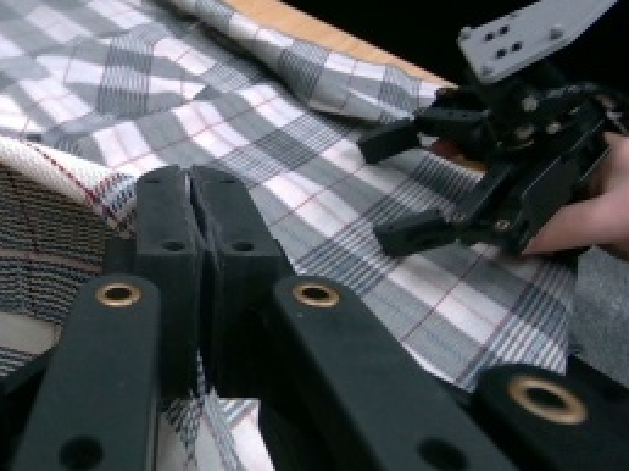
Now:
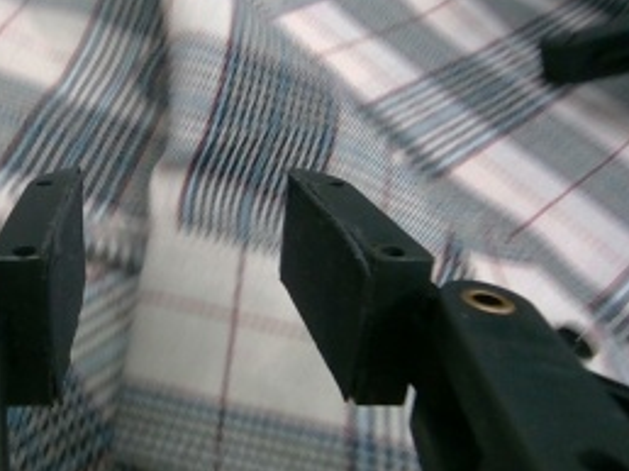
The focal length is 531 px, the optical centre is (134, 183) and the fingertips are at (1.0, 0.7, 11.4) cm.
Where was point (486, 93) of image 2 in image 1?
[341, 270]
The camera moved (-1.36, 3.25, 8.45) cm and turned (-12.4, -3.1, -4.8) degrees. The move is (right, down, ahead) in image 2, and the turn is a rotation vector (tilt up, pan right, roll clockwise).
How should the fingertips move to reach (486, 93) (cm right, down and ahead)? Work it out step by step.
Match in image 1: (341, 270)
Lens distortion: small
Without the rotation = (341, 270) rotated by (12.4, 3.1, 4.8) degrees = (368, 173)
Parallax in x = 368 - 486 = -118 px
Pixels from centre = 368 - 134 = 234 px
Depth = (focal length × move right - pixels from centre × move ahead) / parallax = (531 × (-1.36) - 234 × 8.45) / (-118) = (-722.16 - 1977.3) / (-118) = -2699.46 / (-118) = 22.9 cm
Right of the camera = (x - centre x) × depth / focal length = (486 - 134) × 22.9 / 531 = 15.2 cm
Down from the camera = (y - centre y) × depth / focal length = (93 - 183) × 22.9 / 531 = -3.9 cm
Offset = (right, down, depth) - fingertips = (15.2, -3.9, 22.9) - (1.0, 0.7, 11.4) = (14.2, -4.6, 11.5) cm
Between the fingers? no
